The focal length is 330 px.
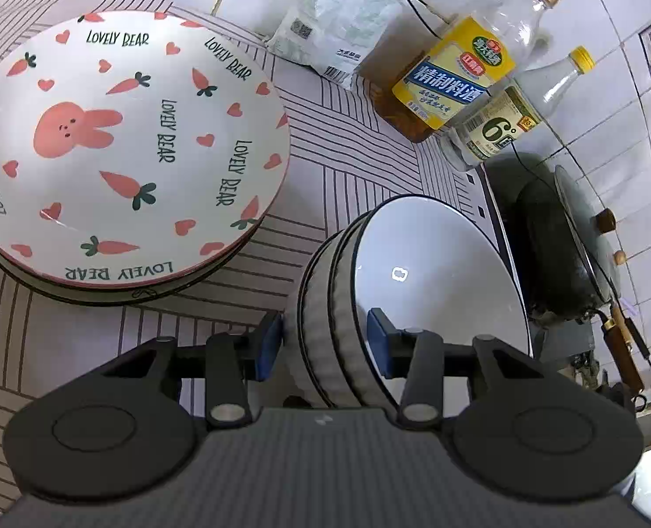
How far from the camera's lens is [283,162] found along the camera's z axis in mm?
176

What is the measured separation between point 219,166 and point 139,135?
5.3 centimetres

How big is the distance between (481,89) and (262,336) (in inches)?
13.20

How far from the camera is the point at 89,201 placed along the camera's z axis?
0.131 metres

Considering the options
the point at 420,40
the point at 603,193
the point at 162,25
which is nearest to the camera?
the point at 162,25

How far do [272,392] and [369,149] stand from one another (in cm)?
24.2

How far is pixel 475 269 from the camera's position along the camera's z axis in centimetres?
18.4

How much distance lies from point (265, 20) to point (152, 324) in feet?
1.065

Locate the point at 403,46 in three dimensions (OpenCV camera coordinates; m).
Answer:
(0.095, -0.259, 0.324)

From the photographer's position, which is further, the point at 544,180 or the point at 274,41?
the point at 544,180

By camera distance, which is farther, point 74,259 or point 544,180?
point 544,180

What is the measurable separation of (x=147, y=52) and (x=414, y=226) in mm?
215

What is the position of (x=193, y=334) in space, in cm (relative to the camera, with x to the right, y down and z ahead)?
(-6.8, 3.7, 15.8)

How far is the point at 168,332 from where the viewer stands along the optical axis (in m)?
0.151

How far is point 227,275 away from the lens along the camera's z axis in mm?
182

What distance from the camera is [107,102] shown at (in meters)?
0.150

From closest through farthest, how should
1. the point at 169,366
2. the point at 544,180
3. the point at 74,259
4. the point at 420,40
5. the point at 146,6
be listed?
the point at 169,366, the point at 74,259, the point at 146,6, the point at 420,40, the point at 544,180

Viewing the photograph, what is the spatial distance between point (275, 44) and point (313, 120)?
0.100m

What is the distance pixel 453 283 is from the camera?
187mm

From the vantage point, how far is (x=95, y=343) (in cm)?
12.8

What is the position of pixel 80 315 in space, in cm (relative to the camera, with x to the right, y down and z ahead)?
(-12.0, 2.7, 12.7)

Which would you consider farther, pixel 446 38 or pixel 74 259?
pixel 446 38

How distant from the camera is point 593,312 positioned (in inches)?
15.92
